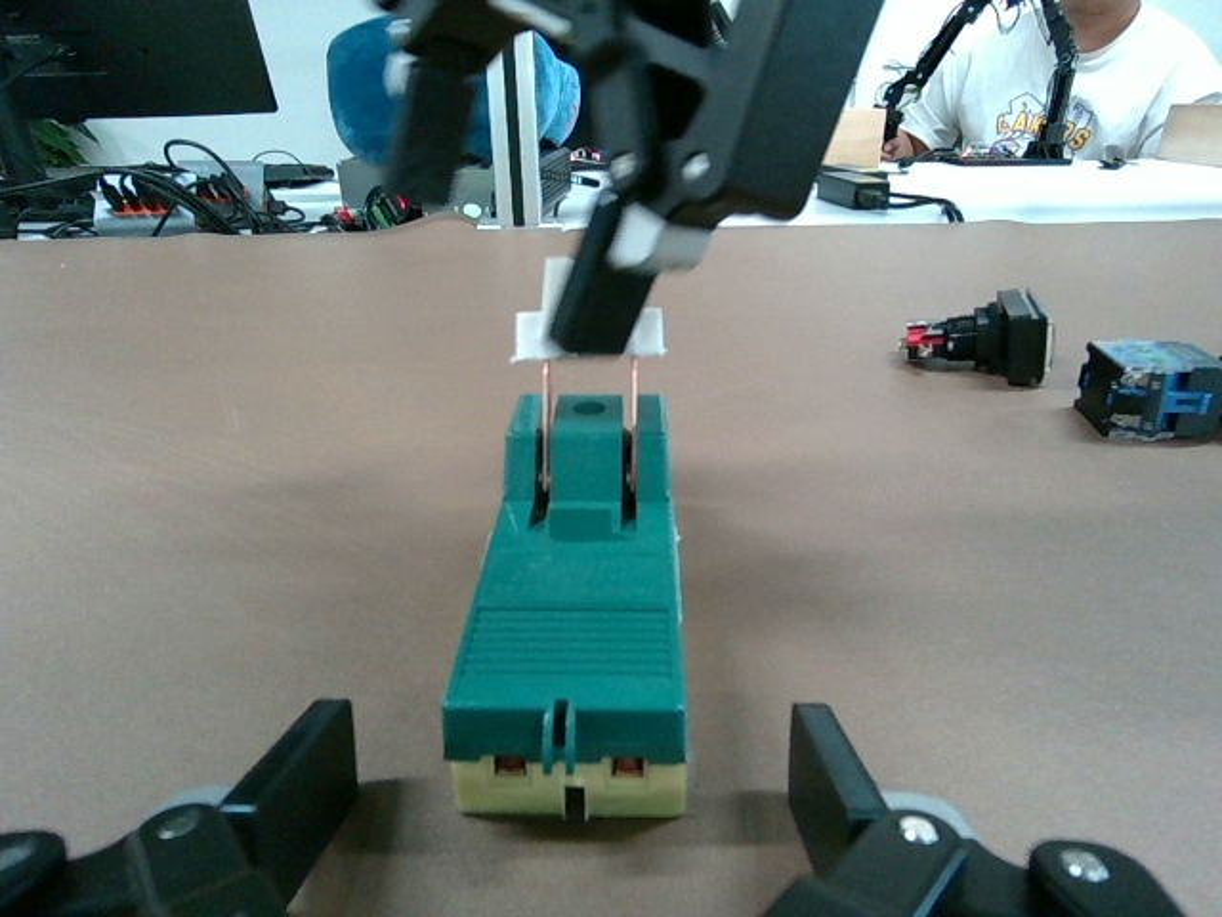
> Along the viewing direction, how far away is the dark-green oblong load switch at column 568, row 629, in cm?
The depth is 14.5 centimeters.
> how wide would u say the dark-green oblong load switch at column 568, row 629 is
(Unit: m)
The dark-green oblong load switch at column 568, row 629: about 0.043 meters.
